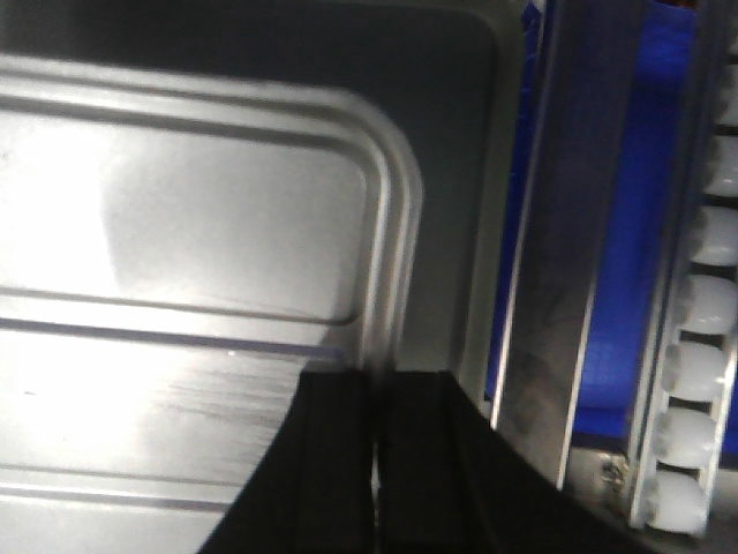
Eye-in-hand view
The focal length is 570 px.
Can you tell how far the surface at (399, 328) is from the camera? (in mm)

Around 122 millimeters

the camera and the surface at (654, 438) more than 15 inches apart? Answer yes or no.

No

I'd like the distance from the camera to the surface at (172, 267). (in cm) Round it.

Around 13 centimeters

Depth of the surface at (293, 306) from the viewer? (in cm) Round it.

Around 13 centimeters

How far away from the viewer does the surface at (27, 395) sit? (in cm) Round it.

Around 14 centimeters

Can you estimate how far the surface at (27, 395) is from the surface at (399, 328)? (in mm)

Around 93 millimeters

